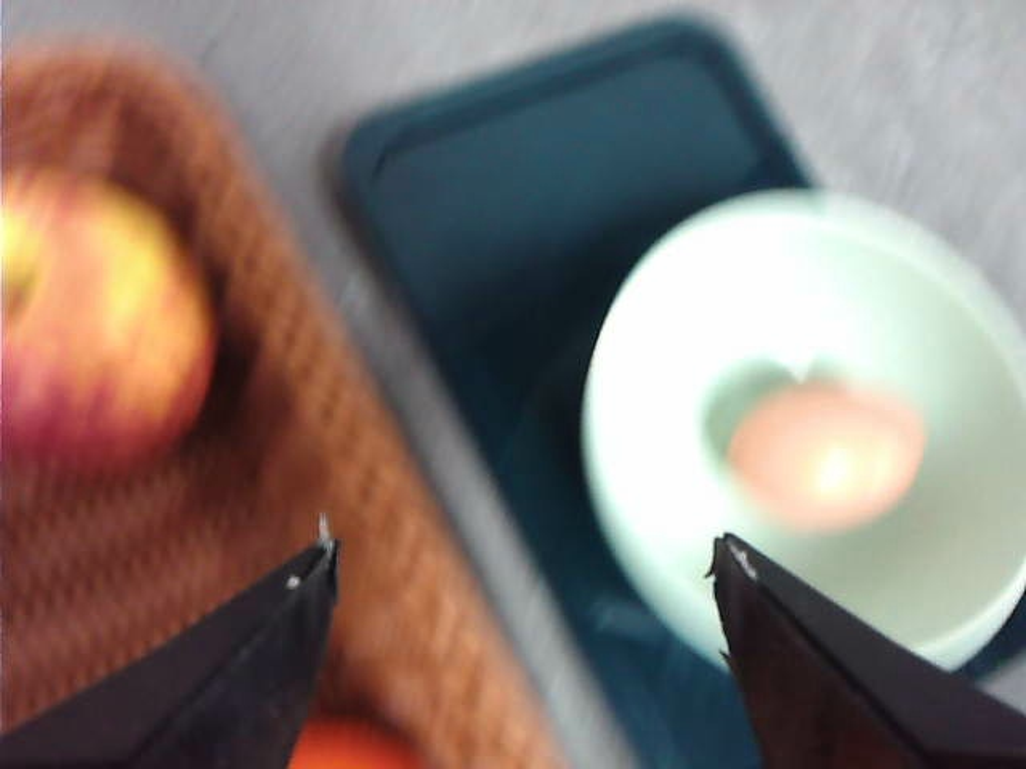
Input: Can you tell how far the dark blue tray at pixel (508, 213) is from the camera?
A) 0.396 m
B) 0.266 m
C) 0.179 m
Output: B)
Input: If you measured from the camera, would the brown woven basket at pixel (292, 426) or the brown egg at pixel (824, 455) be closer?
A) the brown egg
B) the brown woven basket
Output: B)
